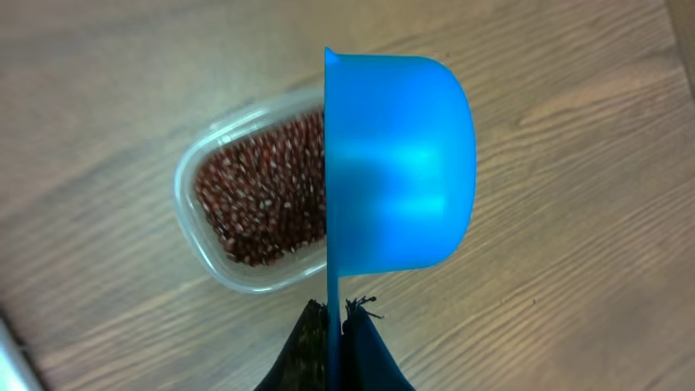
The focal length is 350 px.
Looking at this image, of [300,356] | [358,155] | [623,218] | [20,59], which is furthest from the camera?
[623,218]

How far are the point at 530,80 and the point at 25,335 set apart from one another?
0.507 metres

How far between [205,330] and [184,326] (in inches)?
0.70

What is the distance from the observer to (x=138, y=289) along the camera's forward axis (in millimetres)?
281

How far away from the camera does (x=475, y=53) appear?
0.357 m

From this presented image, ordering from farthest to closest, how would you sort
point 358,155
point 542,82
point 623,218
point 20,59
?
point 623,218 → point 542,82 → point 20,59 → point 358,155

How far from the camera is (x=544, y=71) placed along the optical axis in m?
0.381

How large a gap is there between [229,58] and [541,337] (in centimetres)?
43.0

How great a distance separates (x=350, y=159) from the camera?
0.095 meters

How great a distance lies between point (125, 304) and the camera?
278mm

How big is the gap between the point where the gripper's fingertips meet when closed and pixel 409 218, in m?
0.034

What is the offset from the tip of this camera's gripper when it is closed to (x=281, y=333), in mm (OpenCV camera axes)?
(-56, 90, 218)

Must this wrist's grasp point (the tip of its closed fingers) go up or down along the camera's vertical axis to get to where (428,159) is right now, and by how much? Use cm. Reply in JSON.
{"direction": "up", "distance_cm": 4.5}

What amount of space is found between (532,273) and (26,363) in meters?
0.460

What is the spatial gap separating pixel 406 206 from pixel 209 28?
0.885ft

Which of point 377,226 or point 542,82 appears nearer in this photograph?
point 377,226

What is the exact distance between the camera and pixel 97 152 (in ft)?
0.886

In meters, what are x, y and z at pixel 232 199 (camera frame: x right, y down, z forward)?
(-0.080, 0.004, 0.253)

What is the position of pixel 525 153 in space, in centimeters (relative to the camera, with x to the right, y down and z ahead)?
(19.4, -4.3, 37.7)

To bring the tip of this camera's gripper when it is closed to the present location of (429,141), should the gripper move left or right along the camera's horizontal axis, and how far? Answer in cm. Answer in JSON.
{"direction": "right", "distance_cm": 2.4}

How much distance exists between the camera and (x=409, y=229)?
10.1 cm

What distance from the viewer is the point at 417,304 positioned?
0.348m

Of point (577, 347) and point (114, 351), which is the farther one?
point (577, 347)

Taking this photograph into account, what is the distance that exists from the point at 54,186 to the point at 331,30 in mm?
256

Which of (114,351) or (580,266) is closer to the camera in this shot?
(114,351)

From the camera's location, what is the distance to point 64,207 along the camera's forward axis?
26.5 centimetres

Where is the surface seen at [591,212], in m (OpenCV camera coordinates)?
(0.285, 0.021, 0.404)
